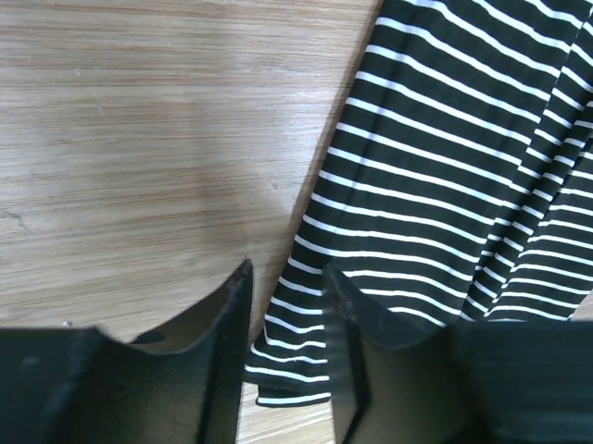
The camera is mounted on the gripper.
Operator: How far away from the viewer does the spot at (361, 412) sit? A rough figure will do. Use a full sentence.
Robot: Along the camera's viewing axis, the spot at (361, 412) is 7 cm out.
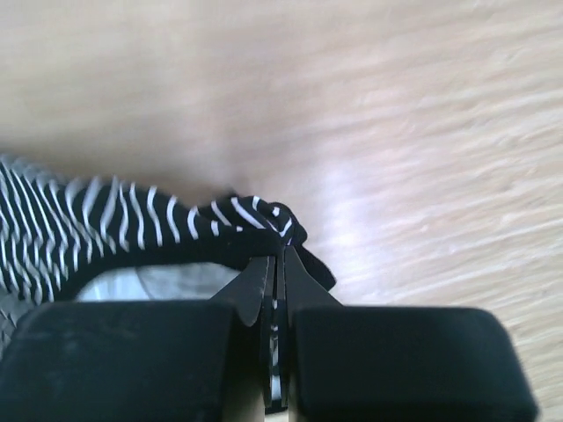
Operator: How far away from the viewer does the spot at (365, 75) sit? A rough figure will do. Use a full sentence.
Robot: Along the camera's viewing axis, the spot at (365, 75) is 24 cm out.
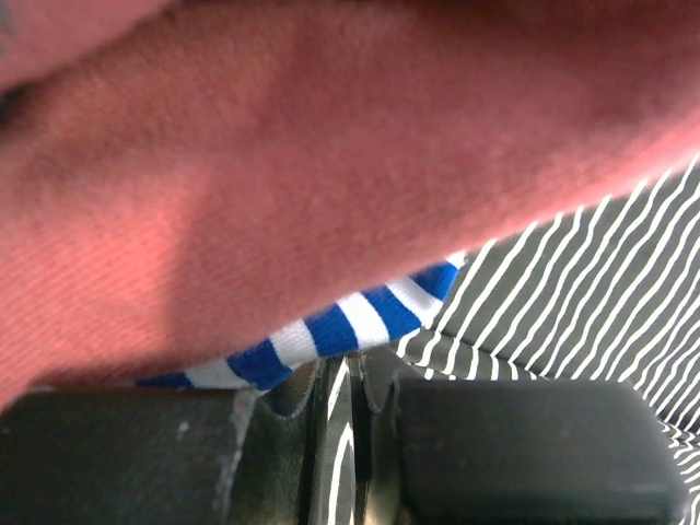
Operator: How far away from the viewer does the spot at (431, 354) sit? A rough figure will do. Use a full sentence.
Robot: Along the camera's viewing axis, the spot at (431, 354) is 17 cm out.
